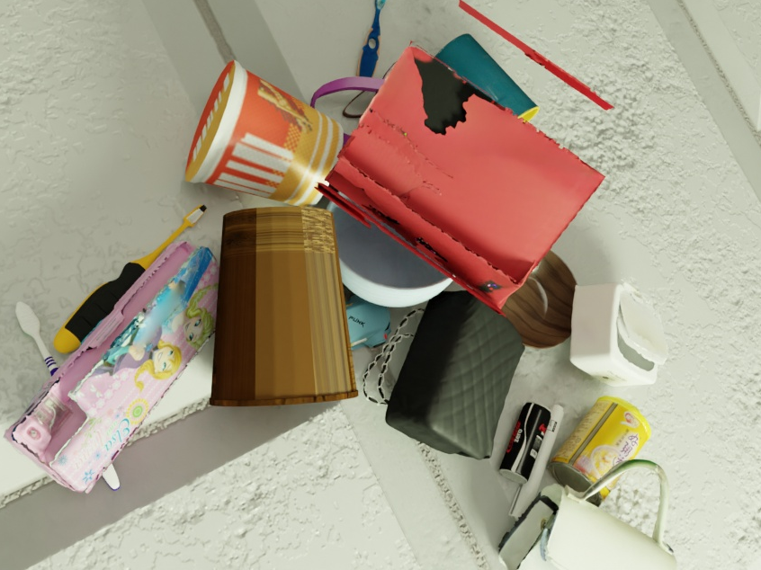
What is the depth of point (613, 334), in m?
0.852
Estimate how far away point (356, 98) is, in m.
0.924
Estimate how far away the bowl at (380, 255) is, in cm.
84.2
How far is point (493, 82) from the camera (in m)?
0.922
